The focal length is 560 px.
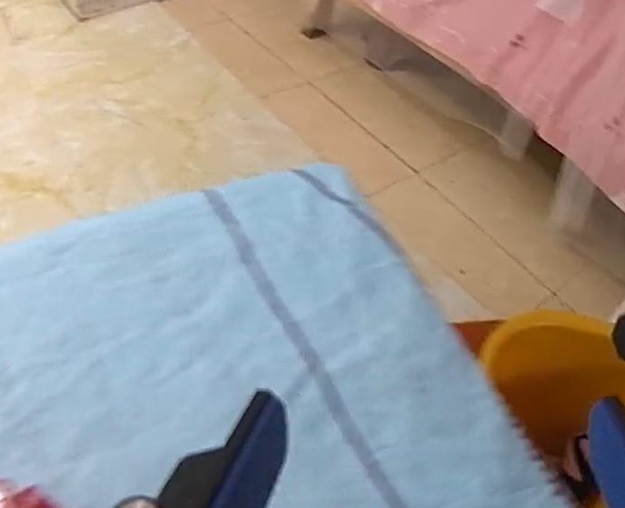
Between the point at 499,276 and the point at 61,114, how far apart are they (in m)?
1.30

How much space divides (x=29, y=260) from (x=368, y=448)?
0.643 feet

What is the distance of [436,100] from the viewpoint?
1.68m

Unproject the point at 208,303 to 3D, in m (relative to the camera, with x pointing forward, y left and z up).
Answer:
(0.268, 0.051, -0.023)

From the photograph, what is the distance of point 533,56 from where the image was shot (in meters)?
1.26

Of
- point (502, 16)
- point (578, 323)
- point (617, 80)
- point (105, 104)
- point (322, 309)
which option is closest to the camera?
point (322, 309)

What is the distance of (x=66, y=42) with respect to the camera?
69.10 inches

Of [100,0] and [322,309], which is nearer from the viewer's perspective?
[322,309]

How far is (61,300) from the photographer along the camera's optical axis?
25.8 cm

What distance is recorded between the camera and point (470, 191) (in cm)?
148.3

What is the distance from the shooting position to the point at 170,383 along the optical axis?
0.24 m

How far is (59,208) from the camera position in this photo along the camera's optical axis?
1.28 m

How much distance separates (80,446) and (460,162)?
147.8 centimetres

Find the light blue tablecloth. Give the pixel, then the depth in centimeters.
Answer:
[111,353], 24.5 centimeters

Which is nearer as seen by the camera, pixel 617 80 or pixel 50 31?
pixel 617 80

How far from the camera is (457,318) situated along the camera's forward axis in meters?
1.20

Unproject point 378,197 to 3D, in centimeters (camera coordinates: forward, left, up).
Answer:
(142.4, -16.7, 14.4)

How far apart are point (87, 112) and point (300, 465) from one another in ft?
5.05
